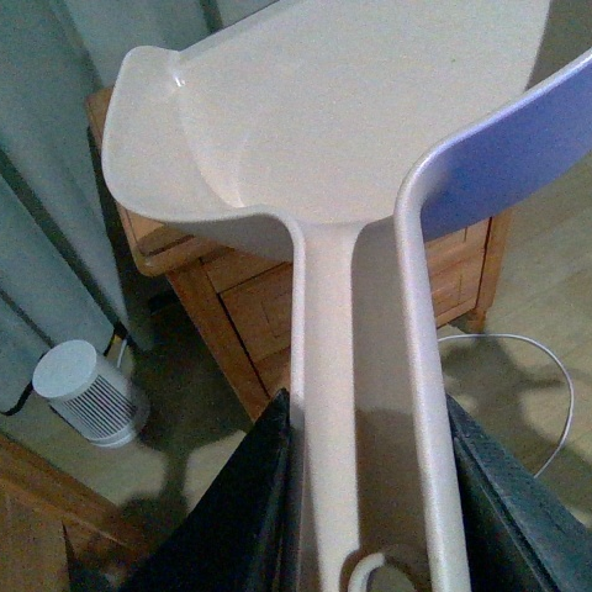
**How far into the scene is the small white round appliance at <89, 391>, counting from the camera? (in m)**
0.773 m.

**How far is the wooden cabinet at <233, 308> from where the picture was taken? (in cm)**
55.7 cm.

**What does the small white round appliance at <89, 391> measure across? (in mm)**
114 mm.

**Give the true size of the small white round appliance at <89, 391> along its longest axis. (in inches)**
8.1 in.

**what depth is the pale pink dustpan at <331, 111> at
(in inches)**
8.9 in.

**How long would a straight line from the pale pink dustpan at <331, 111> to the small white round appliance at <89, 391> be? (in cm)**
69.8 cm.

